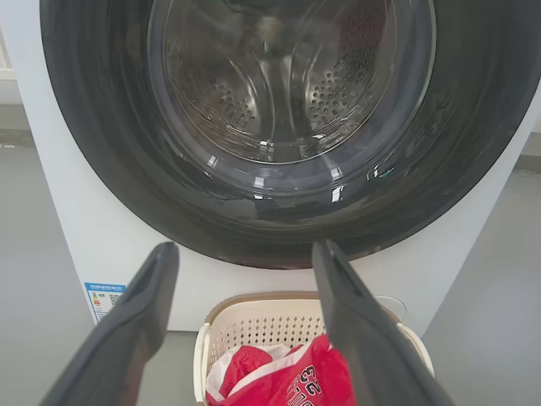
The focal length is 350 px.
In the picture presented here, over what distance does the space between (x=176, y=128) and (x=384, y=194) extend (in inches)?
10.49

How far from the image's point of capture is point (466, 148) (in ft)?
1.294

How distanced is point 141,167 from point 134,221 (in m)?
0.113

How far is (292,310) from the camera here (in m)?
0.572

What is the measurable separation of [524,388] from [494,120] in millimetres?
510

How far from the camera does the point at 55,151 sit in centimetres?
42.7

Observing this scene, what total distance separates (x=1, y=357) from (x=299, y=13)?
0.716m

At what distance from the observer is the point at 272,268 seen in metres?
0.489

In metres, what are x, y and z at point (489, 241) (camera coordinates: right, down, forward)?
(0.584, 0.103, 0.975)

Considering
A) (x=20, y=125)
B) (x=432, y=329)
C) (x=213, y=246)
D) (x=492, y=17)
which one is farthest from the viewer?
(x=20, y=125)

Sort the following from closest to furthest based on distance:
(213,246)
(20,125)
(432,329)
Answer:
(213,246)
(432,329)
(20,125)

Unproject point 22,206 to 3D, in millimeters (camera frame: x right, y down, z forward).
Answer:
(-691, 12, 913)

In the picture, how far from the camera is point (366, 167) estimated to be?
0.448 metres

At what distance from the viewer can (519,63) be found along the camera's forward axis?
34.3cm

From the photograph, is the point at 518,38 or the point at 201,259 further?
the point at 201,259

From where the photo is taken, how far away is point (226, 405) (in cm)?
43.9

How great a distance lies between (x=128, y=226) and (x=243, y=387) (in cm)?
26.8

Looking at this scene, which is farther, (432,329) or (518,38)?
(432,329)

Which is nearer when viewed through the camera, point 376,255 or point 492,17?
point 492,17

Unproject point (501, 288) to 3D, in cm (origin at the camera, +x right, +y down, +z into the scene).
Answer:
(51.9, 19.3, 82.3)

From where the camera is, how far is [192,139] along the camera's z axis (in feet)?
1.443

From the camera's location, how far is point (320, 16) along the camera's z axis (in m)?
0.379

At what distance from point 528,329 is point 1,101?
1.680m
